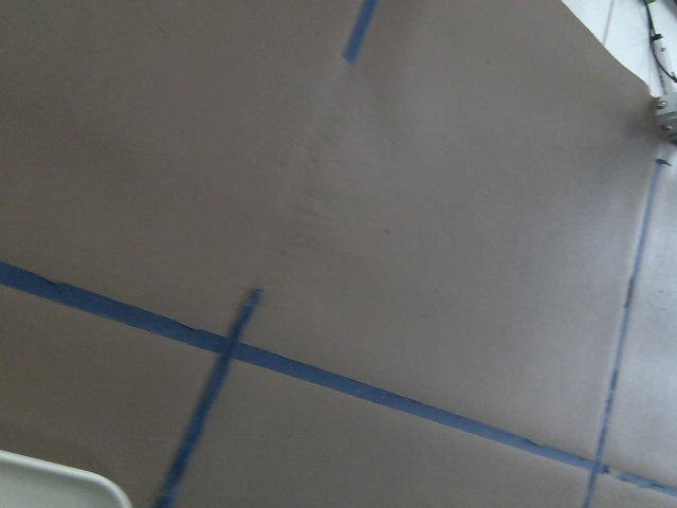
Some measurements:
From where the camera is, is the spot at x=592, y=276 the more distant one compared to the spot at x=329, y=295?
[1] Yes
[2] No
1

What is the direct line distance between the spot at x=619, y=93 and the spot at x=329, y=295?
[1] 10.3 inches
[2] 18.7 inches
2

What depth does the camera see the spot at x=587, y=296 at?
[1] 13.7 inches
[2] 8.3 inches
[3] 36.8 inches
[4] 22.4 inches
4

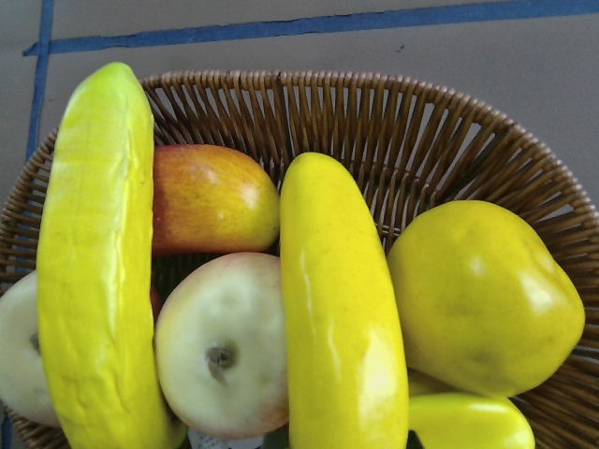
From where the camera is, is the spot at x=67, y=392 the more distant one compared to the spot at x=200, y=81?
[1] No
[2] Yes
1

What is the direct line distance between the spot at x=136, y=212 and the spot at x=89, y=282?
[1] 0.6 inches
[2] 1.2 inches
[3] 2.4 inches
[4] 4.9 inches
2

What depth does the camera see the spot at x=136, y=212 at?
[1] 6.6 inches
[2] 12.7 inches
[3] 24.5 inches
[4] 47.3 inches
1

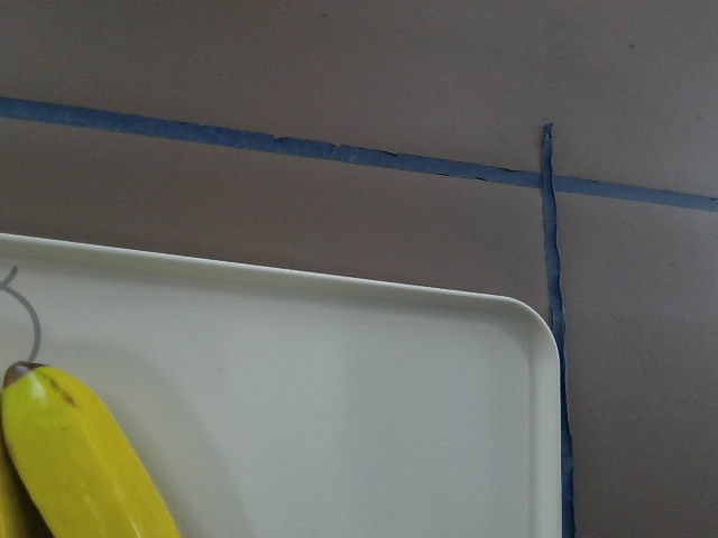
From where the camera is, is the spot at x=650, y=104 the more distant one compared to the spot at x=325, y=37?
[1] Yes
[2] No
1

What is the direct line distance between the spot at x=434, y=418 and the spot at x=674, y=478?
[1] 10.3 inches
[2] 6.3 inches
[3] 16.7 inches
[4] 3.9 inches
2

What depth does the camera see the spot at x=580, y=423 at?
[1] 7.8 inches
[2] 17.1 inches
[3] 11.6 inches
3

